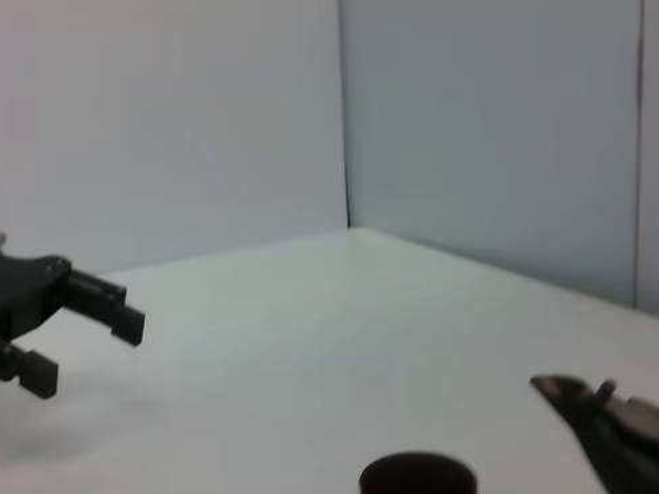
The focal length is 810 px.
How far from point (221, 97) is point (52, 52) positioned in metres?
0.17

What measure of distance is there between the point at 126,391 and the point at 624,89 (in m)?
0.44

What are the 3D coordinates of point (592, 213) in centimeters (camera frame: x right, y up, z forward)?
(22.0, 2.8, 69.1)

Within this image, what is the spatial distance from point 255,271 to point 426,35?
0.943 feet

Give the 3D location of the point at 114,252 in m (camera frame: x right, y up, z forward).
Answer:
(-0.219, -0.005, 0.821)

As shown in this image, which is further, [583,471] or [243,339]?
[243,339]

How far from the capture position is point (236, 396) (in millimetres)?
514

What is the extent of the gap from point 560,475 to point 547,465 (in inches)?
0.45

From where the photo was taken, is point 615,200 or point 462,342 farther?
point 615,200

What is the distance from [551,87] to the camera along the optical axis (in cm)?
69.8

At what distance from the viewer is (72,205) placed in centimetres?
79.0

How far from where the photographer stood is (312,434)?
1.510 feet

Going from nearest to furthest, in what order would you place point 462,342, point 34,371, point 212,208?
point 34,371
point 462,342
point 212,208

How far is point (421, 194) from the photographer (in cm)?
85.9

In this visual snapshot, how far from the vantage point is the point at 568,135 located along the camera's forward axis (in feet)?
2.28

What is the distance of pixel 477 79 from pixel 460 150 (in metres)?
0.07

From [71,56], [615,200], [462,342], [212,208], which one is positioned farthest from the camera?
[212,208]

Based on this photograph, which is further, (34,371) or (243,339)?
(243,339)

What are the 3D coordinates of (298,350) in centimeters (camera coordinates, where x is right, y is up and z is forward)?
(-2.3, -7.5, 58.7)

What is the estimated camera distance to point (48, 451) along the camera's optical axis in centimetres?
45.4

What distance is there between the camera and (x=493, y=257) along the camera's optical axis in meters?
0.79

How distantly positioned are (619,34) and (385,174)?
321mm

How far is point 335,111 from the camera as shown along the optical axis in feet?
3.04
